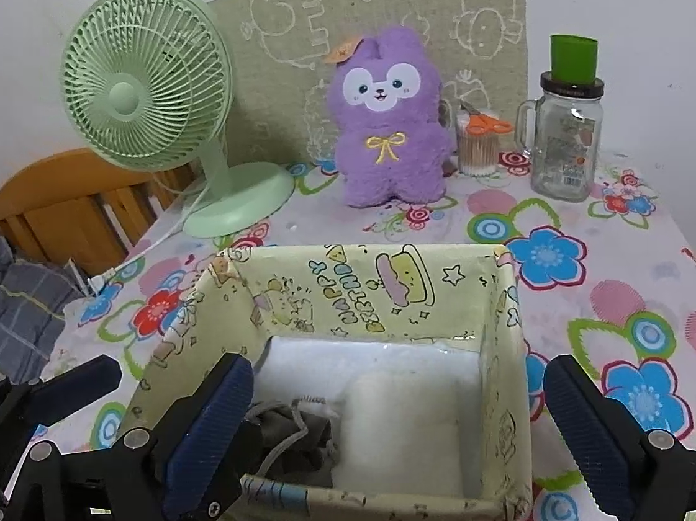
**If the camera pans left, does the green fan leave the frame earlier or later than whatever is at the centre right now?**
later

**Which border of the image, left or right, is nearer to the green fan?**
left

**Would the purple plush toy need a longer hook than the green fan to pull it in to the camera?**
yes

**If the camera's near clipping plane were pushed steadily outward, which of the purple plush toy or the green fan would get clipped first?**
the green fan

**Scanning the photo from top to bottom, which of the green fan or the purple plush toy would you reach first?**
the green fan

